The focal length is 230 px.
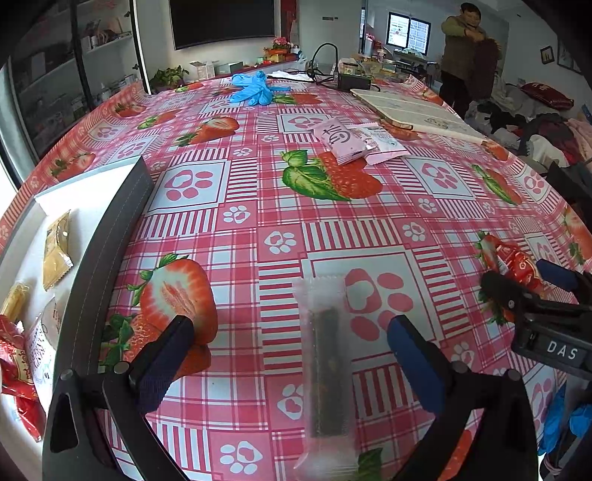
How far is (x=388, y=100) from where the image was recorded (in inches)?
13.84

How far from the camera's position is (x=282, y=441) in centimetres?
7.2

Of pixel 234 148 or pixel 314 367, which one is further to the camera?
pixel 234 148

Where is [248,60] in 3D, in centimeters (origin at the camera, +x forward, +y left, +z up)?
(213.6, 55.2, 221.7)

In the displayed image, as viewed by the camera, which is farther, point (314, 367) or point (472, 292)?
point (472, 292)

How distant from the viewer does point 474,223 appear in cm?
16.3

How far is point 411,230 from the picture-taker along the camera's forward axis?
6.04 inches

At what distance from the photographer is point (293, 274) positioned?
129 millimetres

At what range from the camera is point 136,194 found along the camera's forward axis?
0.151 meters

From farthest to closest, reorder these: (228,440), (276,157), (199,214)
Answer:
(276,157) → (199,214) → (228,440)

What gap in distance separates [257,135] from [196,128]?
0.320 feet

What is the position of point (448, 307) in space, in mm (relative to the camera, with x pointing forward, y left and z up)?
(115, -95, -40)

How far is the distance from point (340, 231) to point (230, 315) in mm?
86

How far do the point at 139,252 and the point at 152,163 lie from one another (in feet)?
0.435

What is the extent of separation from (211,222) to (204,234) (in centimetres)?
1.1

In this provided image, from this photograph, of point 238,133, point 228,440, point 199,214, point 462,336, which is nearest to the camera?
point 228,440

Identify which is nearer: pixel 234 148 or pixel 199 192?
pixel 199 192

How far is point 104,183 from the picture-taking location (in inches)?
6.39

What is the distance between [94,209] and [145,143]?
0.144 m

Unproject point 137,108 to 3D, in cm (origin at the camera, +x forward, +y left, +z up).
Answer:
(39.1, 37.9, 33.0)

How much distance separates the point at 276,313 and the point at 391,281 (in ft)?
0.228

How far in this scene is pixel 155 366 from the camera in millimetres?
61

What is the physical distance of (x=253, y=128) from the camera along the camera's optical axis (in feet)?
0.838
